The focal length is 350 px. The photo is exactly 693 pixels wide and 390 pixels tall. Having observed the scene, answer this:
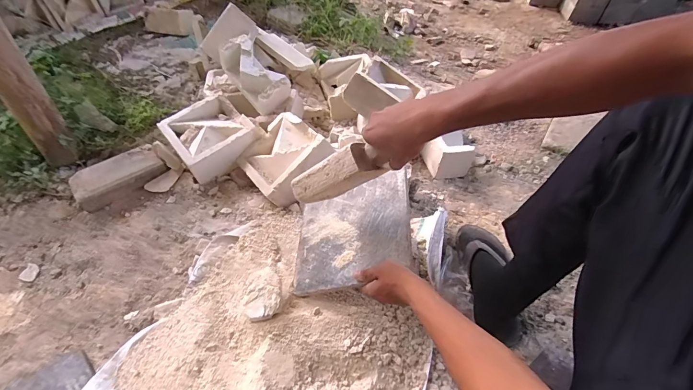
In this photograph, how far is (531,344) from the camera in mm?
671

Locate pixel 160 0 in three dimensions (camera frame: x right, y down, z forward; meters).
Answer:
(-0.962, -1.009, 1.790)

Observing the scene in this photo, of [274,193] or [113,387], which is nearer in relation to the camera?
[113,387]

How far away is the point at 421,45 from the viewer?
2.041 meters

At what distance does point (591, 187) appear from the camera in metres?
0.505

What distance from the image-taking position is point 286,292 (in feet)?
2.192

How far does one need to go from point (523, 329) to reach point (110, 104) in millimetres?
1242

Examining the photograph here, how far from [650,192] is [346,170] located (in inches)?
15.29

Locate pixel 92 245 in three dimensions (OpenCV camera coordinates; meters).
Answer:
(-0.593, 0.117, 0.806)

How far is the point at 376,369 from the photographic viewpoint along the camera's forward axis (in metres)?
0.606

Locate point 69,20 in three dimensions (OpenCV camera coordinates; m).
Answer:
(-1.241, -0.781, 1.550)

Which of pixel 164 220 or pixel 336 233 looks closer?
pixel 336 233

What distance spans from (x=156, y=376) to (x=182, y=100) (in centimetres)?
92.1

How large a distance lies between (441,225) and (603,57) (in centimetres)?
50.8

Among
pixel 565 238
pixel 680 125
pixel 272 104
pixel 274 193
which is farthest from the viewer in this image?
pixel 272 104

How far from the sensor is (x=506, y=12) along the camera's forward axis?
2.439 metres

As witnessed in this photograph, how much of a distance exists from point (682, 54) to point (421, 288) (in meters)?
0.380

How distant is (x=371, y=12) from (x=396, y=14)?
0.158 meters

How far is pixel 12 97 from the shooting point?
81.1 centimetres

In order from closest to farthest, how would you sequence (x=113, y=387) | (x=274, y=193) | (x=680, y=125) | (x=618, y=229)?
(x=680, y=125) < (x=618, y=229) < (x=113, y=387) < (x=274, y=193)

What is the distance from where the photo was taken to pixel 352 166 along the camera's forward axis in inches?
20.14

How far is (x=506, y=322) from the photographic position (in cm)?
67.2

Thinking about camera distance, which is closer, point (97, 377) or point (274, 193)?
point (97, 377)
